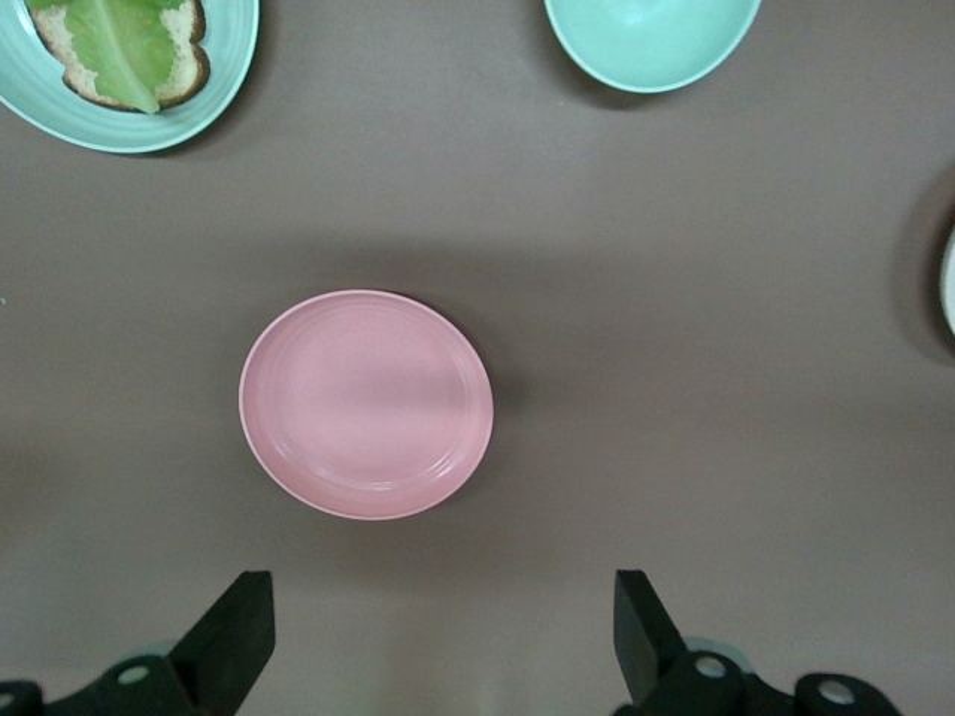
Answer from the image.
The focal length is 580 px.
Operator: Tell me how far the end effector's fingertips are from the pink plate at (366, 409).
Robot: around 13.0 in
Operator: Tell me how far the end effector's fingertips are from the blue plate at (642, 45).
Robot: around 14.5 in
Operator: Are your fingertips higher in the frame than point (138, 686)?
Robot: yes
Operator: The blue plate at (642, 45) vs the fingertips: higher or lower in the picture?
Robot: higher
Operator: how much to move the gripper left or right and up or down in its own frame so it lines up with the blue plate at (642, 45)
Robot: right by 4.6 in, up by 10.0 in
